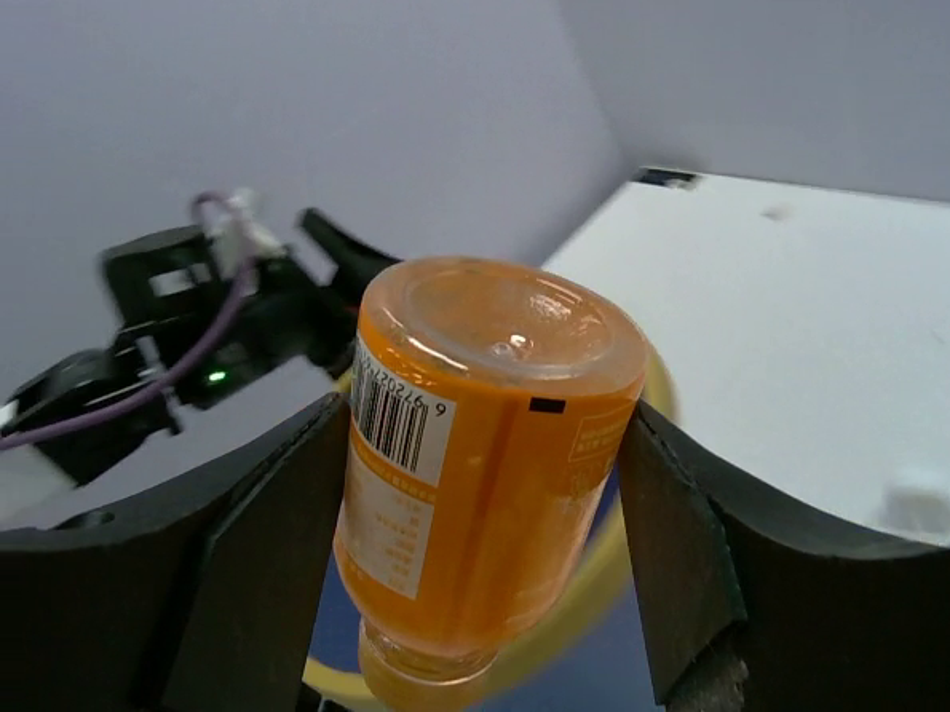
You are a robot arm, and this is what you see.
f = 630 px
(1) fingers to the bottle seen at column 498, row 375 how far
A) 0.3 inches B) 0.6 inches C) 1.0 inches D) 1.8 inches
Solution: D
